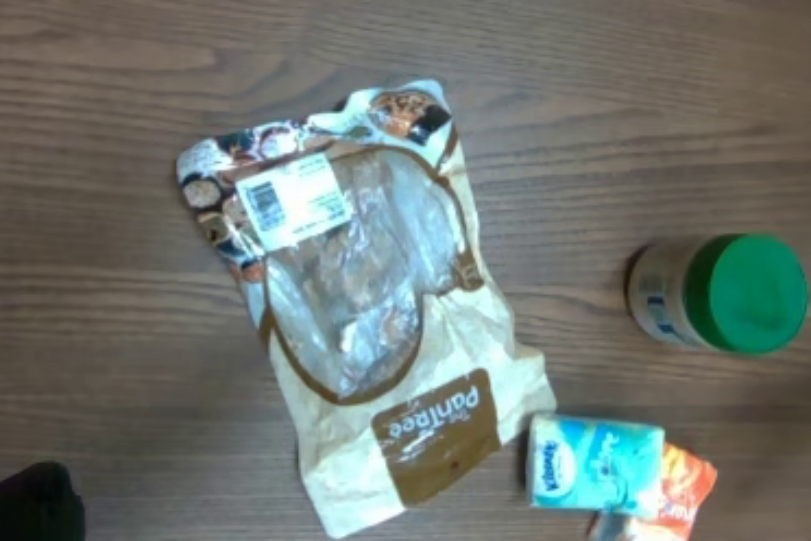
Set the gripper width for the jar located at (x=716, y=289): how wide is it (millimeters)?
Best guess: 62 mm.
